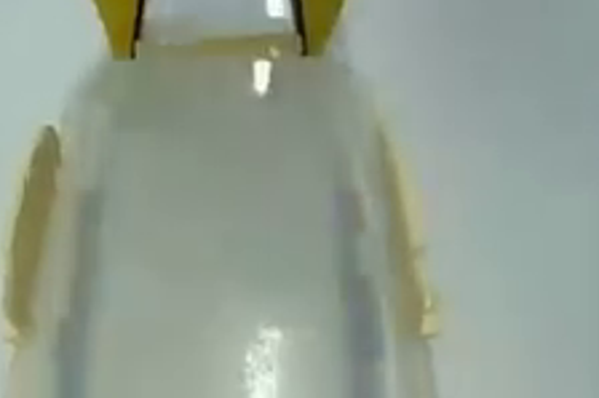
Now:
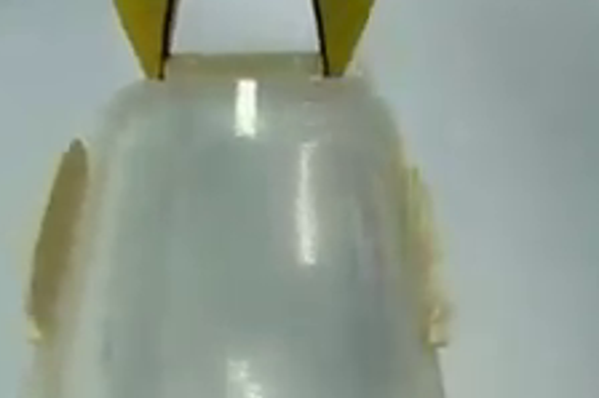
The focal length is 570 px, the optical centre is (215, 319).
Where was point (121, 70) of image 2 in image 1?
out of view
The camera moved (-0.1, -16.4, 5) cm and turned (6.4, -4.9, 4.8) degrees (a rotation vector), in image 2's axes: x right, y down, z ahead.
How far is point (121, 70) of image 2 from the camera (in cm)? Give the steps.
In image 1: out of view, so can't triangulate
Depth by eye ≈ 35.5 cm
